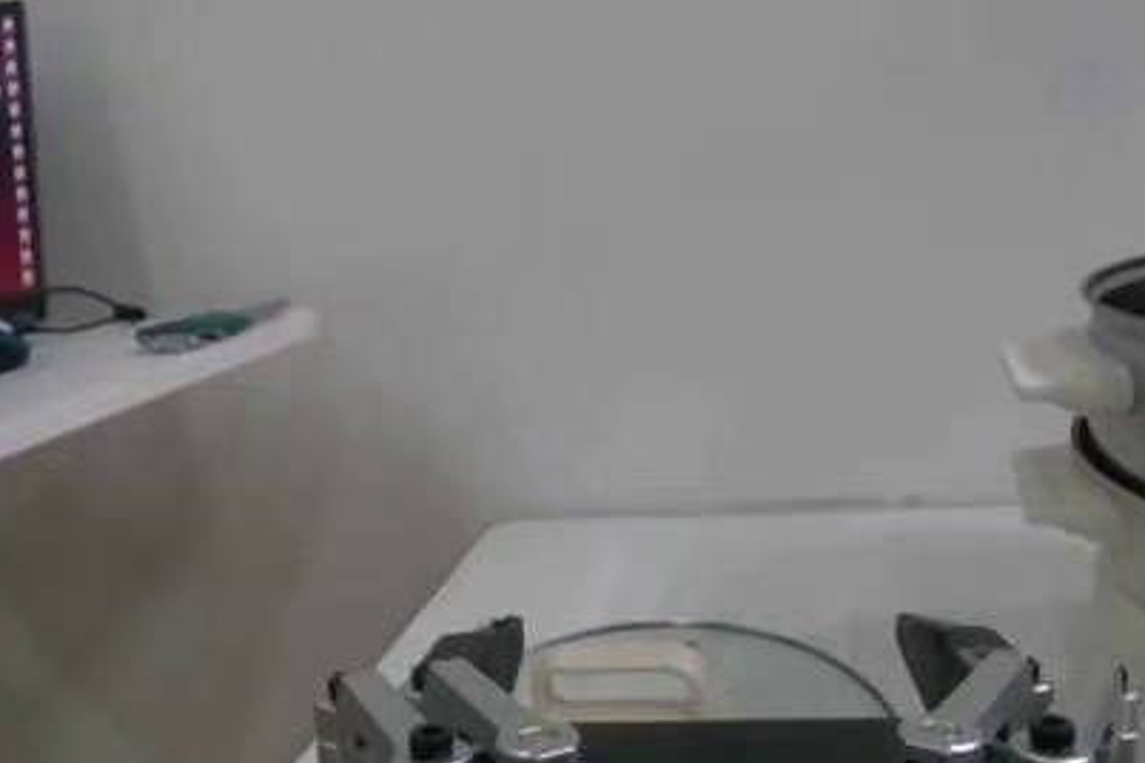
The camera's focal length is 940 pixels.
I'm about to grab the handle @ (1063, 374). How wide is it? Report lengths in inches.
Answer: I'd say 1.9 inches.
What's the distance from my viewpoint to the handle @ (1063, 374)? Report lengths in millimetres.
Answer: Somewhere near 390 millimetres.
